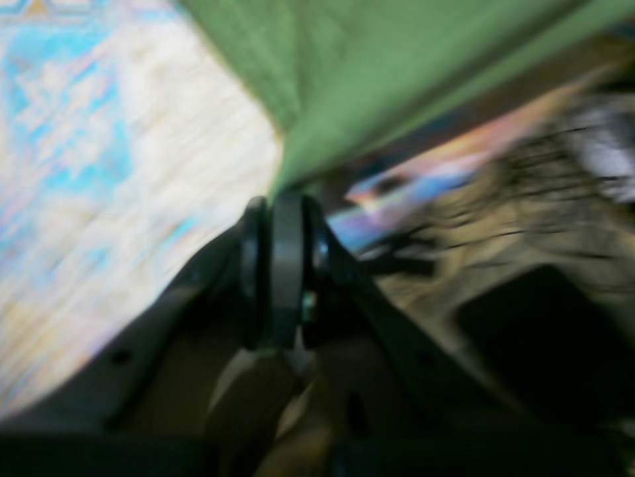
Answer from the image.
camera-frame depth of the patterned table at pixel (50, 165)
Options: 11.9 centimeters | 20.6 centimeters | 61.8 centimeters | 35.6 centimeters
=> 20.6 centimeters
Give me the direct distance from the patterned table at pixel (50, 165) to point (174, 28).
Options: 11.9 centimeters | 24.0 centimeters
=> 11.9 centimeters
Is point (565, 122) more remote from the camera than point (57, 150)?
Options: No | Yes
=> No
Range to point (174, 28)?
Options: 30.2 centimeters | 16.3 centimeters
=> 16.3 centimeters
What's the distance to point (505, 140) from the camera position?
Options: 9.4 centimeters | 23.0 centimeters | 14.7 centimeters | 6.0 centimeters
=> 14.7 centimeters
